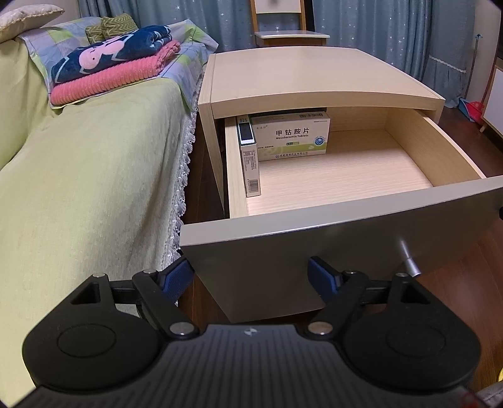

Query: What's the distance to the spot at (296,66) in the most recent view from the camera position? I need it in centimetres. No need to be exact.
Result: Approximately 35 cm.
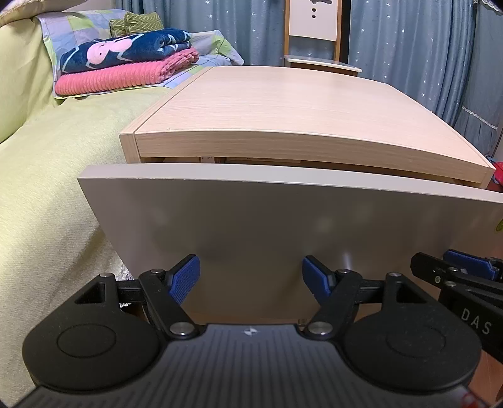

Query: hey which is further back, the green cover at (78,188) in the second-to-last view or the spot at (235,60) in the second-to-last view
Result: The spot at (235,60) in the second-to-last view is farther.
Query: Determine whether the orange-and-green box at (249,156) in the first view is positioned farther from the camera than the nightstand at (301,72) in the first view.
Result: No.
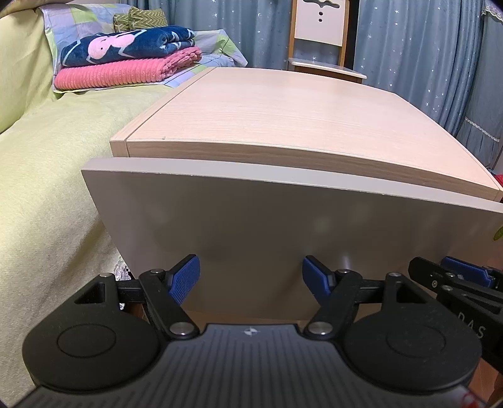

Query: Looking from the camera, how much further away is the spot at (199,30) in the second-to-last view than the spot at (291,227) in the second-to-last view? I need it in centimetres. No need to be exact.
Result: by 109 cm
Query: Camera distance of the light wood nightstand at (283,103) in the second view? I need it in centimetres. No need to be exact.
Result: About 22 cm from the camera.
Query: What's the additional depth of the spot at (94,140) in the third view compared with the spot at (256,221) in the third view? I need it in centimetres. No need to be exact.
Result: By about 18 cm.
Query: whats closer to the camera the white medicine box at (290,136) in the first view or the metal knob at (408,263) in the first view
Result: The metal knob, it seems.
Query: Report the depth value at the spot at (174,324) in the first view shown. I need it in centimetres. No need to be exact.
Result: Estimated at 6 cm.
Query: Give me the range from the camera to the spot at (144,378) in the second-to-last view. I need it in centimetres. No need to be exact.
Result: The depth is 4 cm.
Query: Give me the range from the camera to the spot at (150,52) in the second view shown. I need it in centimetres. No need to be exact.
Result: 58 cm.
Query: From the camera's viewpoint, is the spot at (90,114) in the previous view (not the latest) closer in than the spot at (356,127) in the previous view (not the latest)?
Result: No.
